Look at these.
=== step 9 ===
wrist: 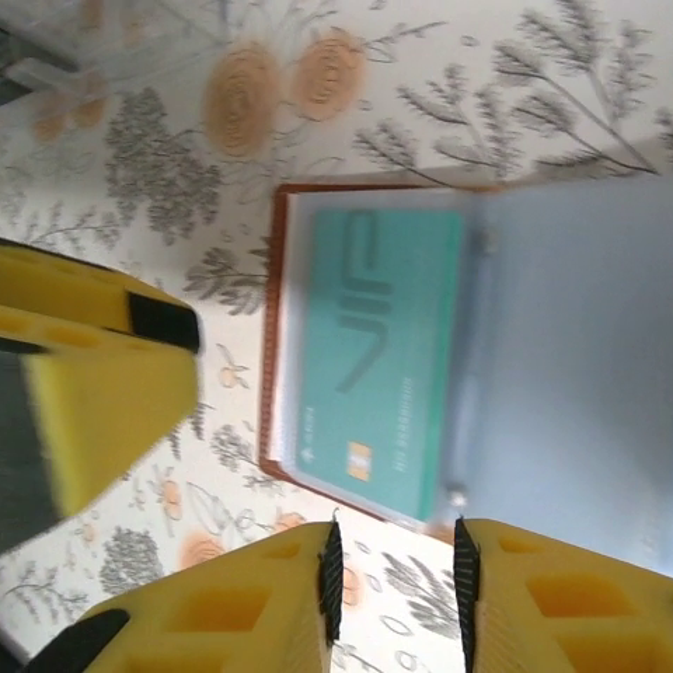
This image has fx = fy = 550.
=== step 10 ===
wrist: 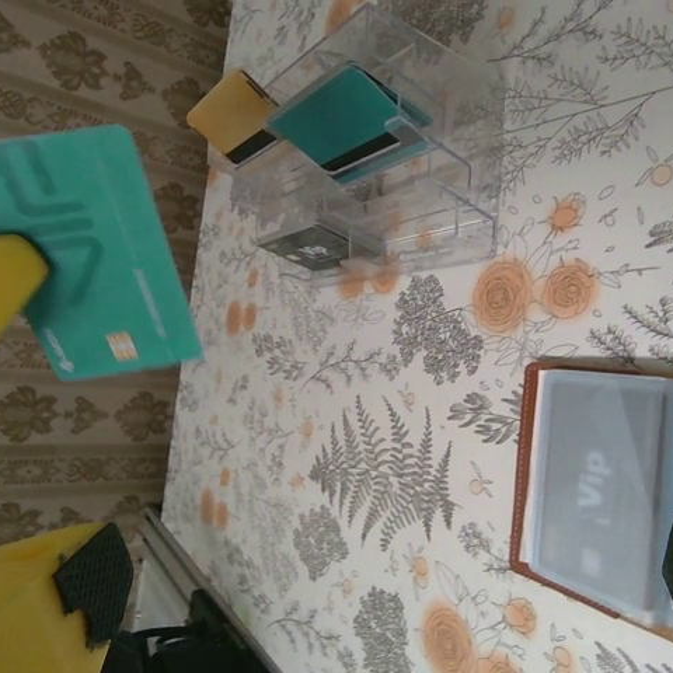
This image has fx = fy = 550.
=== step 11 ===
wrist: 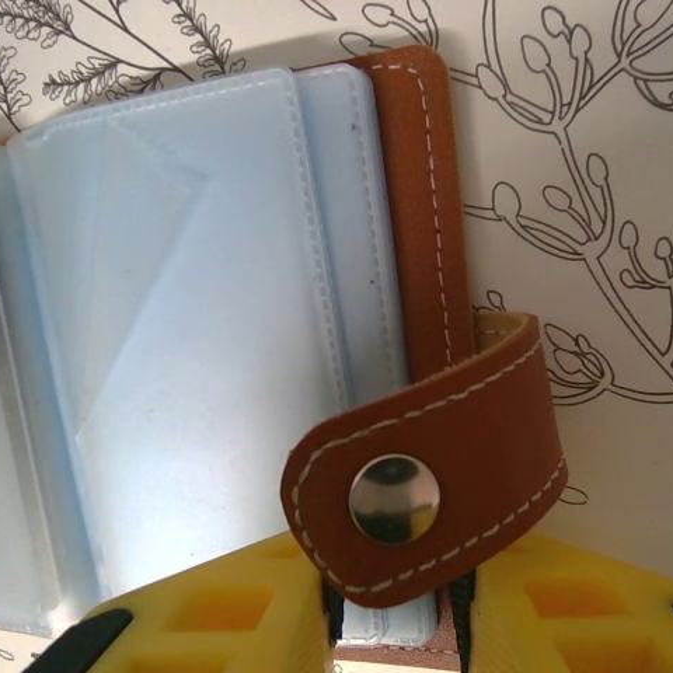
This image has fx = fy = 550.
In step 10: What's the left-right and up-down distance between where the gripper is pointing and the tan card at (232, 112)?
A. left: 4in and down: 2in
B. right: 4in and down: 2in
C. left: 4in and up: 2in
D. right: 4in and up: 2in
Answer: C.
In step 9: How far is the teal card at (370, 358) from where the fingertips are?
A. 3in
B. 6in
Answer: A.
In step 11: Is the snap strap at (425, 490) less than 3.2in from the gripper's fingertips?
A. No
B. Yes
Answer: B.
